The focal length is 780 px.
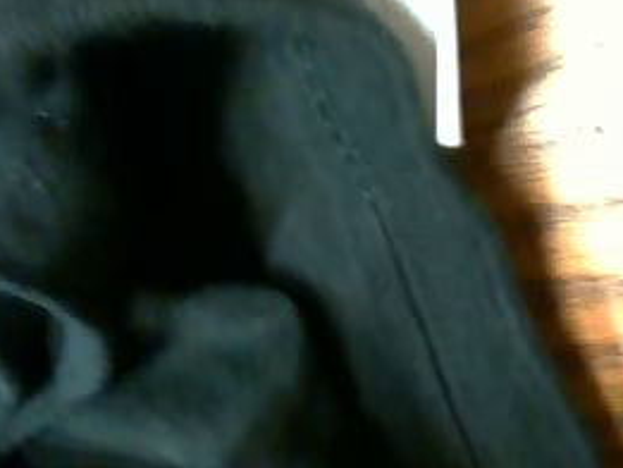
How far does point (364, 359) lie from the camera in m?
0.10

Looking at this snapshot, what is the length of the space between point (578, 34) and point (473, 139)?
17mm

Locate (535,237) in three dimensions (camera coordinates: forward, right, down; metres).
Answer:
(0.088, 0.026, 0.000)

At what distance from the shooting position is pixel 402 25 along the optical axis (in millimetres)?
89

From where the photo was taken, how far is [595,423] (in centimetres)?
9.1

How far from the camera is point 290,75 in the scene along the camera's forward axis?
0.298 feet

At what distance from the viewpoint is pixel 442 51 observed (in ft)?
0.29

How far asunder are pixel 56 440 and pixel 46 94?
0.178ft

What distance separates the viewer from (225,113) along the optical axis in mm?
96

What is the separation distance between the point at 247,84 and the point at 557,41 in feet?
0.12

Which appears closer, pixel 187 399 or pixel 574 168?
pixel 574 168

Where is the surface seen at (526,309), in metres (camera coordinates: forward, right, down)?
(0.089, 0.025, 0.009)

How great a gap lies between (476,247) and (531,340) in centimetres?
1.3

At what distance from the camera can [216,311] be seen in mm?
102

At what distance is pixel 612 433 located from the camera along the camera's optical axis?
0.09 m

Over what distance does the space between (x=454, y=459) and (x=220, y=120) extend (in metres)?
0.05

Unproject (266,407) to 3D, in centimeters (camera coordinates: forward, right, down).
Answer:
(10.0, -0.5, 2.2)

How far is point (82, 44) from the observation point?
87 millimetres

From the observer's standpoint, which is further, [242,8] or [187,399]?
[187,399]
